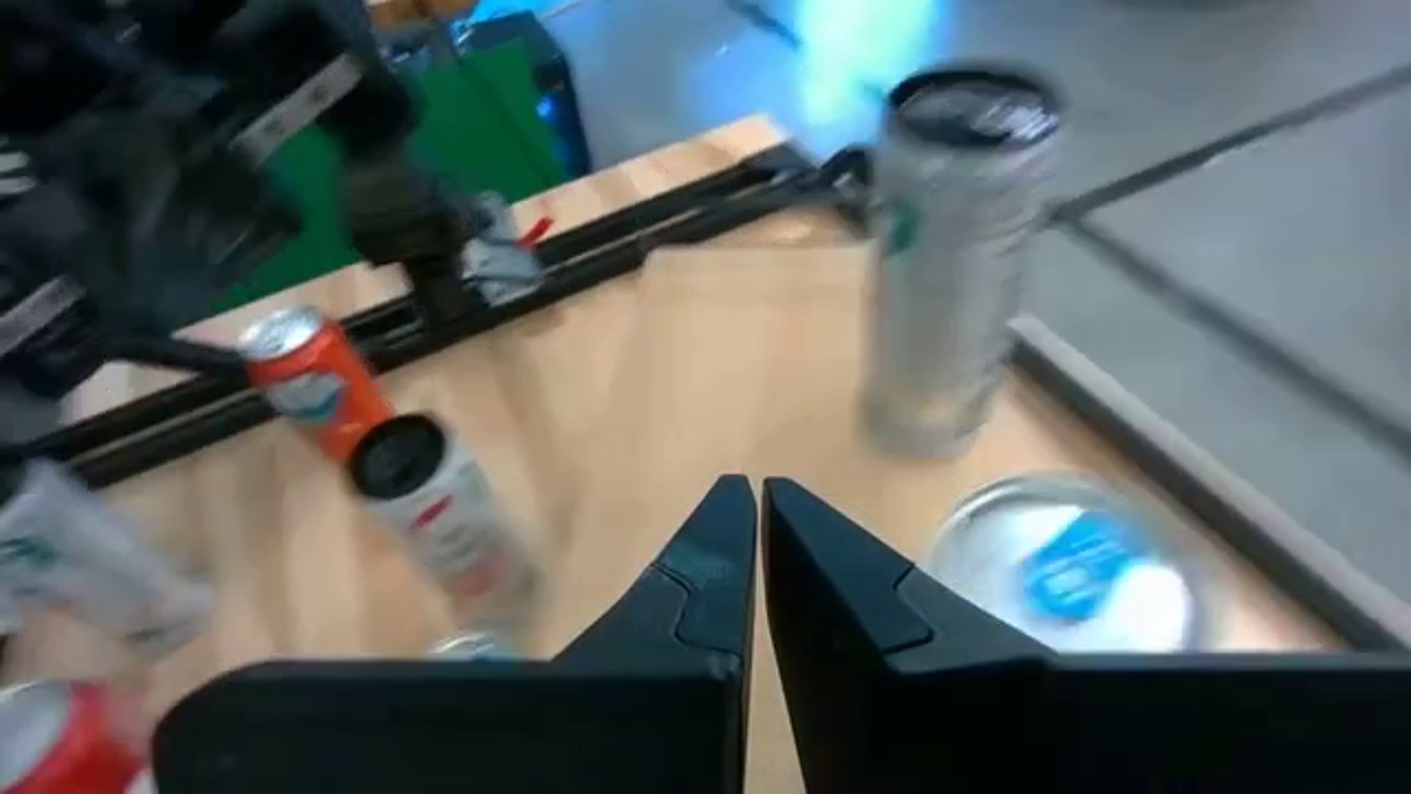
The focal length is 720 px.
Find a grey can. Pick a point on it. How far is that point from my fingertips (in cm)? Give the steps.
Where the fingertips would meet: at (771, 513), depth ~ 10.9 cm
Grey can: at (973, 117), depth ~ 22.0 cm
Ahead = object depth - fingertip depth = 22.0 - 10.9 = 11.1 cm
Right of the fingertips ~ 7.3 cm
Down from the fingertips ~ -10.3 cm
Straight-line distance = sqrt(ahead**2 + right**2 + down**2) = sqrt(11.1**2 + 7.3**2 + (-10.3)**2) = 16.8 cm
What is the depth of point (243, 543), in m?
0.526
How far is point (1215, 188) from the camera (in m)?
1.990
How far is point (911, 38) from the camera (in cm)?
286.4
